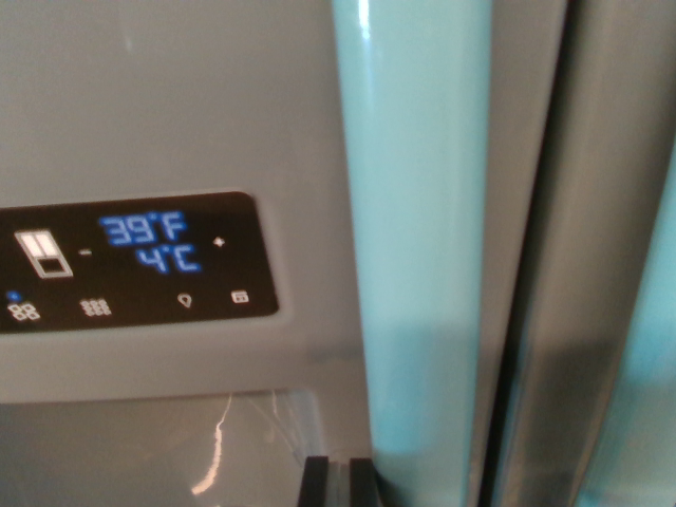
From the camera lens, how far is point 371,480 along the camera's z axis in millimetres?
134

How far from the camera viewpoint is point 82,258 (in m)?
0.156

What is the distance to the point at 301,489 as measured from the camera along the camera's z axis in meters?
0.128
